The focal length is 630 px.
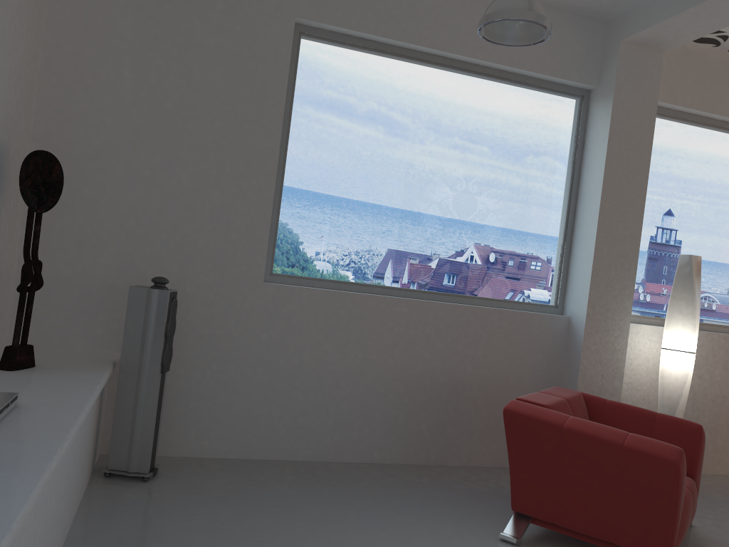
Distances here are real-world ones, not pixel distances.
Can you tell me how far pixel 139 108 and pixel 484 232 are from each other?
2.60 m

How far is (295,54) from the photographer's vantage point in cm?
436

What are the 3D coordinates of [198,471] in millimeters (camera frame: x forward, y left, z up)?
(3935, 1032, -1231)

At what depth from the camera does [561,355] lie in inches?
194

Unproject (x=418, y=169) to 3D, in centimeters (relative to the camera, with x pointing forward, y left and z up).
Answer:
(467, -40, 77)

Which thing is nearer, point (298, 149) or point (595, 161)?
point (298, 149)

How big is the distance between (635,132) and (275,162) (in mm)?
2734

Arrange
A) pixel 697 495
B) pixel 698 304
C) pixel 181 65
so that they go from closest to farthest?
pixel 697 495, pixel 181 65, pixel 698 304

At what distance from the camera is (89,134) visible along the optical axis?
393 centimetres

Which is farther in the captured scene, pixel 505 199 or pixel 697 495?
pixel 505 199

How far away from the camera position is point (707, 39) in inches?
196

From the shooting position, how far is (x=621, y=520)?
3207mm

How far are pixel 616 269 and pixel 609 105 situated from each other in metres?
1.24

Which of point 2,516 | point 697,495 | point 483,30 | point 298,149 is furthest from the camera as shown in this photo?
point 298,149

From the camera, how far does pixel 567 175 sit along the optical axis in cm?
502

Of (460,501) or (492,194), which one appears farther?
(492,194)

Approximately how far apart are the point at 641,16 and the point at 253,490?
4.17 m

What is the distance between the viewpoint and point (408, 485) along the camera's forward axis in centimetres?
415

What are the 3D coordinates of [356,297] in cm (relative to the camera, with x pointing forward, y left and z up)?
(445, 6, -17)

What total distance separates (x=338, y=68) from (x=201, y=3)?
3.28ft

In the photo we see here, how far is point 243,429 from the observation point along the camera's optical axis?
14.0 feet

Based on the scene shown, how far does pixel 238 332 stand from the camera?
4230 mm

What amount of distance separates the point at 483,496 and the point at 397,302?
142 cm
